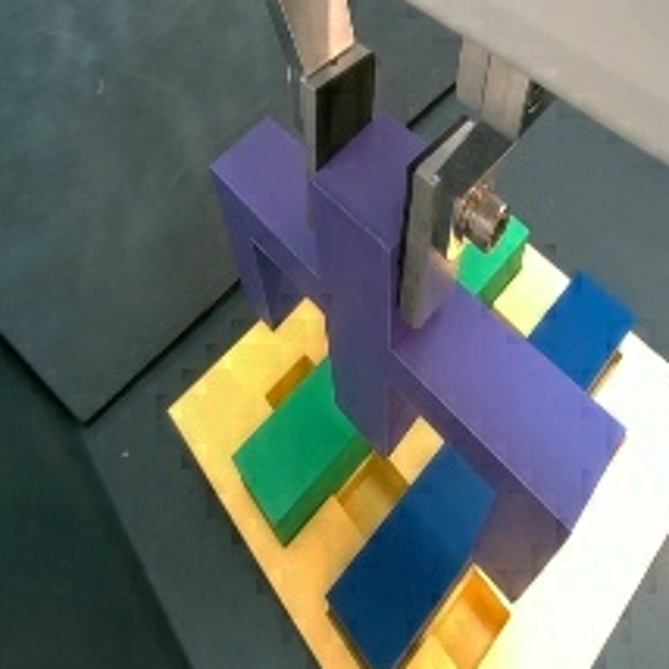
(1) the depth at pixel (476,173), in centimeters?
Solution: 11 centimeters.
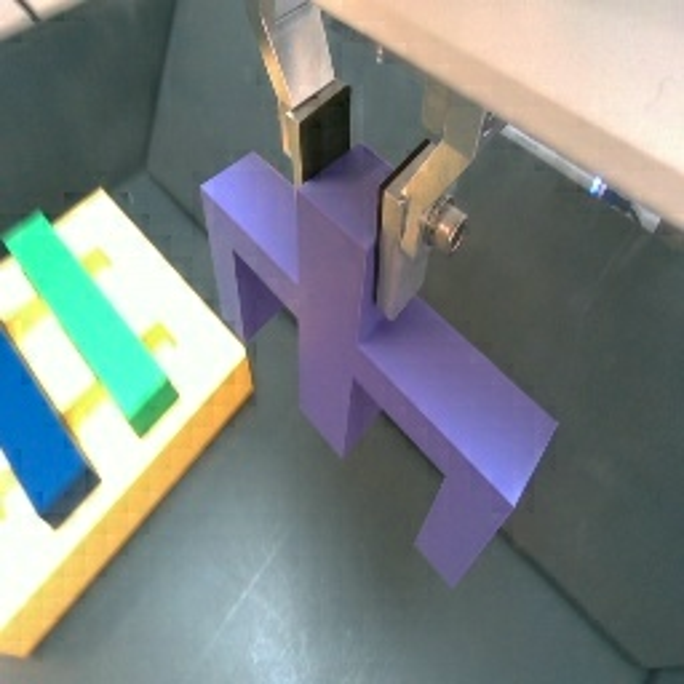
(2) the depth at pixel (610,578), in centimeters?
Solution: 31 centimeters.
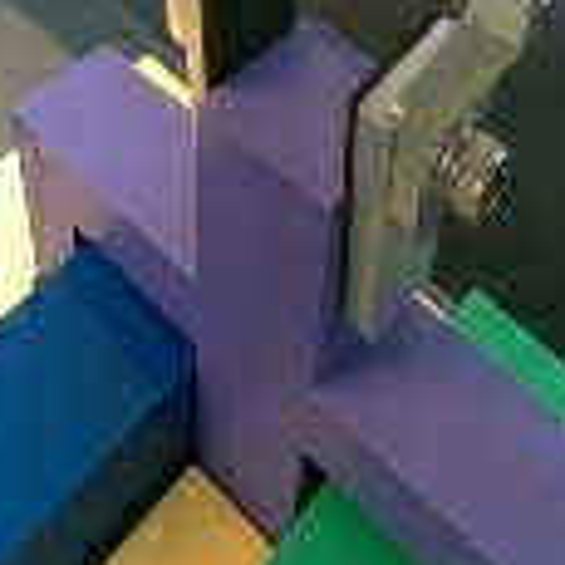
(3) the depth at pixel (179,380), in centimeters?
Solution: 17 centimeters.
